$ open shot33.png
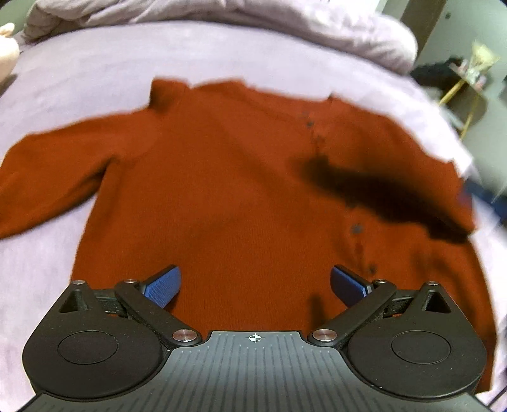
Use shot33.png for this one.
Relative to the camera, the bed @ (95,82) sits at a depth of thirty-one centimetres.
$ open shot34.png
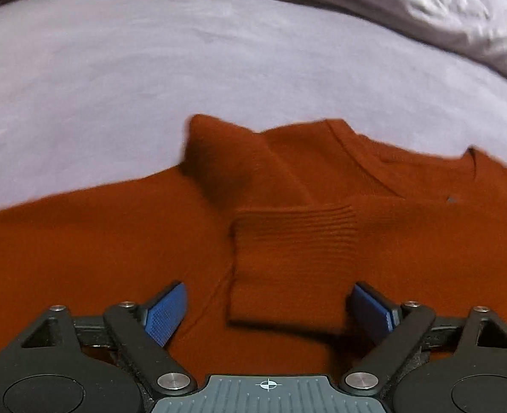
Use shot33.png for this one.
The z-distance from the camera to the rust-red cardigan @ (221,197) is nineteen centimetres.
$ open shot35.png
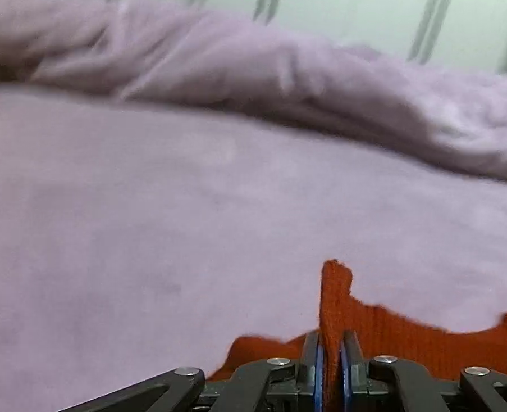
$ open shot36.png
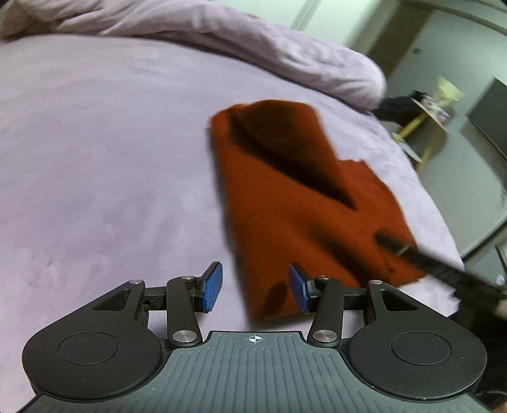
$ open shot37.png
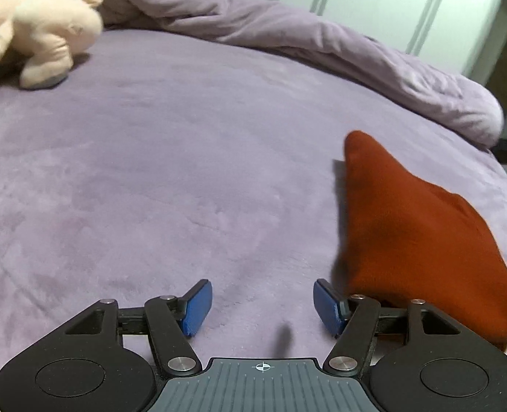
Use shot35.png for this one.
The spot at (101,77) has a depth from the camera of seventy-four centimetres.
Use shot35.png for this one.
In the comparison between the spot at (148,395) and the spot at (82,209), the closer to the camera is the spot at (148,395).
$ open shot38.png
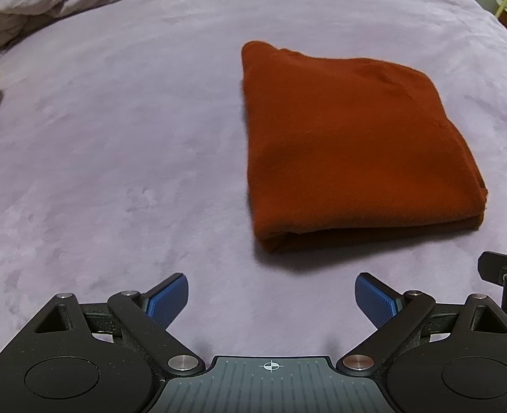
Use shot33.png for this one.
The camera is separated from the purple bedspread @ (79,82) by thirty-one centimetres.
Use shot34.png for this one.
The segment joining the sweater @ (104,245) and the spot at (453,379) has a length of seventeen centimetres.
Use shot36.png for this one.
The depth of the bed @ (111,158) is twenty-three centimetres.
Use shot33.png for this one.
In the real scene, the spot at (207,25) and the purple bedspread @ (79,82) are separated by forty-nine centimetres, point to point.
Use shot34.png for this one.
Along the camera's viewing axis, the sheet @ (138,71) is thirty centimetres out.
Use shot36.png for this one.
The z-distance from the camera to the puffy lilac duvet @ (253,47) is sixty-one centimetres.
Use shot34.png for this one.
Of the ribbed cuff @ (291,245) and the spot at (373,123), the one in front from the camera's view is the ribbed cuff @ (291,245).
